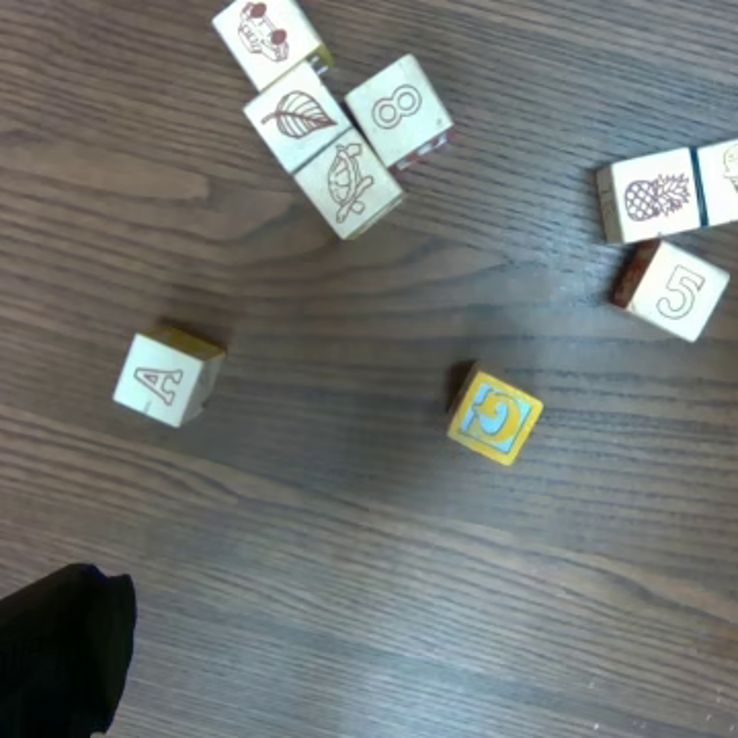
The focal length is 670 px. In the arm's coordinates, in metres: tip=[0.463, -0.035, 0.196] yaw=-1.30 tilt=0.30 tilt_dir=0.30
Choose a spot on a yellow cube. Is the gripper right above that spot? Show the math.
Yellow cube: pixel (497, 413)
Spot straight below the gripper: (439, 378)
Error right in the picture ≈ 0.023 m
Error up in the picture ≈ -0.008 m
Picture right, in the arm's axes = (cos(yaw), sin(yaw)) = (cos(-1.30), sin(-1.30)) = (0.267, -0.964)
Picture up, in the arm's axes = (-sin(yaw), cos(yaw)) = (0.964, 0.267)
Move = error right · picture right + error up · picture up = 0.023 · (0.267, -0.964) + (-0.008) · (0.964, 0.267) = (-0.002, -0.024) m
Goal = tip + move = (0.463, -0.035) + (-0.002, -0.024) = (0.461, -0.059) m
Distance to move = √((-0.002)² + (-0.024)²) = 0.024 m
Lined up (within 0.02 m)? 0.024 ≥ 0.02, so no
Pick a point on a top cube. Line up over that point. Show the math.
Top cube: pixel (273, 58)
Spot straight below the gripper: (439, 378)
Error right in the picture ≈ -0.062 m
Error up in the picture ≈ 0.124 m
Picture right, in the arm's axes = (cos(yaw), sin(yaw)) = (cos(-1.30), sin(-1.30)) = (0.267, -0.964)
Picture up, in the arm's axes = (-sin(yaw), cos(yaw)) = (0.964, 0.267)
Move = error right · picture right + error up · picture up = -0.062 · (0.267, -0.964) + 0.124 · (0.964, 0.267) = (0.103, 0.093) m
Goal = tip + move = (0.463, -0.035) + (0.103, 0.093) = (0.566, 0.058) m
Distance to move = √(0.103² + 0.093²) = 0.139 m
Already lined up (within 0.02 m)? 0.139 ≥ 0.02, so no
